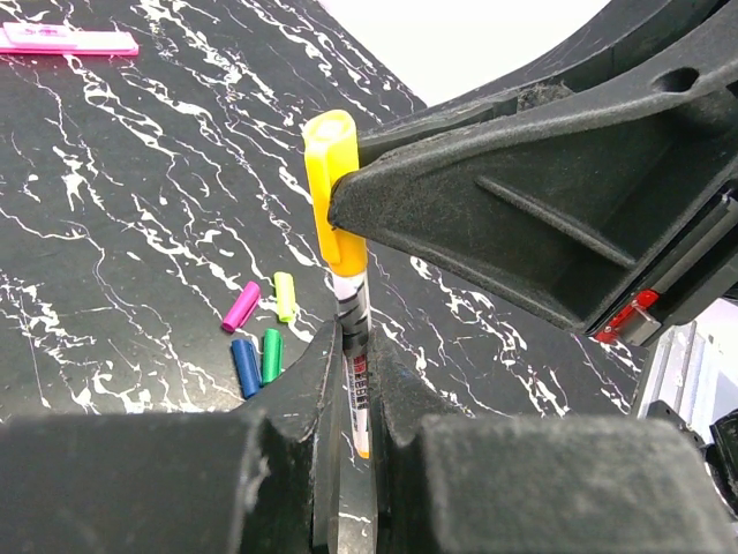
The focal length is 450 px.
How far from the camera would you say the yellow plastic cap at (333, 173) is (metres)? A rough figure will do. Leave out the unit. 0.10
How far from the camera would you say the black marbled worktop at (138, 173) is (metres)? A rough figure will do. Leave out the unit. 0.37
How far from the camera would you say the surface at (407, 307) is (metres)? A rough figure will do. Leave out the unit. 0.42
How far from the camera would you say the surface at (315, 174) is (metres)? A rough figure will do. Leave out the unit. 0.10
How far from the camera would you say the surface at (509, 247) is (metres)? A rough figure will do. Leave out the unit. 0.12
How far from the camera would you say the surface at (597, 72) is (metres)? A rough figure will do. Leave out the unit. 0.12
